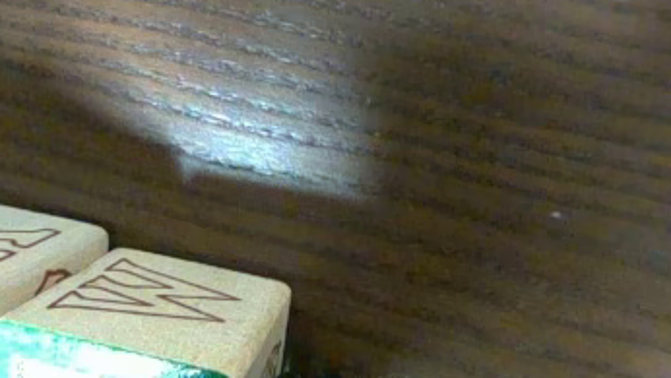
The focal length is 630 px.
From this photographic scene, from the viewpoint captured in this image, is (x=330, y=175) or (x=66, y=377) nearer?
(x=66, y=377)

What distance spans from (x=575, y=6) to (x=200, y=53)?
2.00 inches

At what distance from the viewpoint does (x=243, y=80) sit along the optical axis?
3.55 inches

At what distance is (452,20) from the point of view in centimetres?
8.5

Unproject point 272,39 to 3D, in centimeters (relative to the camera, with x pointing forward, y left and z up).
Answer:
(8.8, 0.9, 2.1)

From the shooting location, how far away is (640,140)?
8.5 centimetres

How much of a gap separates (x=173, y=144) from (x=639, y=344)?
7.2 centimetres

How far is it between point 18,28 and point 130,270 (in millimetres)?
41

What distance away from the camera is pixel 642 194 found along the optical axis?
0.086 meters

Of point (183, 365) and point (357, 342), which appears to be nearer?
point (183, 365)

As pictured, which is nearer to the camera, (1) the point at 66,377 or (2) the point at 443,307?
(1) the point at 66,377

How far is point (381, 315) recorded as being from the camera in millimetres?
94

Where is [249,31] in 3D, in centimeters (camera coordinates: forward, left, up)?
(8.9, 1.2, 2.2)

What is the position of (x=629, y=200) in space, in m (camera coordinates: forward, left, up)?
(0.086, -0.039, -0.002)

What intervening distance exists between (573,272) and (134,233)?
65 mm

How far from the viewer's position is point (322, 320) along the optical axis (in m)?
0.096

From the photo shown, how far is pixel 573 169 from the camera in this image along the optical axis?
0.086 metres

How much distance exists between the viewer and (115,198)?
0.316 ft

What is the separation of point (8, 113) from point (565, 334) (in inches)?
3.55

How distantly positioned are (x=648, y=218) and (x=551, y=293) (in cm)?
1.6

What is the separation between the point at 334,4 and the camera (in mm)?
87
